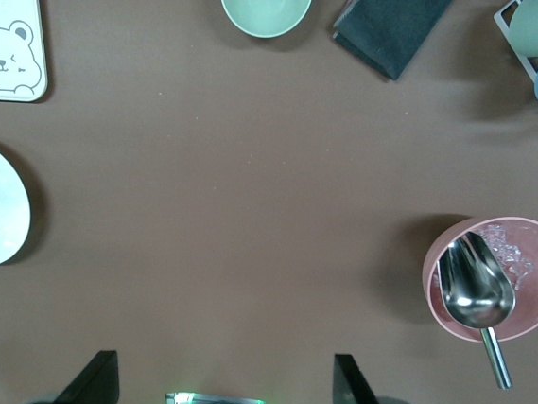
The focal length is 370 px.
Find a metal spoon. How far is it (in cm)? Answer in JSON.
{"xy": [478, 293], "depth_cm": 54.7}
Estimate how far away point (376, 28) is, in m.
0.500
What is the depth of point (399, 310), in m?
0.647
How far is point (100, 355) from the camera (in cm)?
14.5
